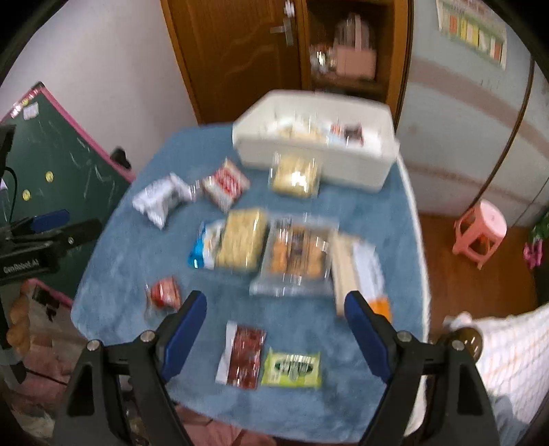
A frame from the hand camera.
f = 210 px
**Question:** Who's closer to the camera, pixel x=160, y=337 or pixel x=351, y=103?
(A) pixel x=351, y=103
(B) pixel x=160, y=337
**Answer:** B

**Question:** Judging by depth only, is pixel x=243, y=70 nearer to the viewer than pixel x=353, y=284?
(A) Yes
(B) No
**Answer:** B

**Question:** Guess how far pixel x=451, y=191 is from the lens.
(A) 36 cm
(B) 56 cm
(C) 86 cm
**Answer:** C

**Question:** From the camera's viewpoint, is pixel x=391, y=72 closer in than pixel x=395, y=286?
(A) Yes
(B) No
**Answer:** B

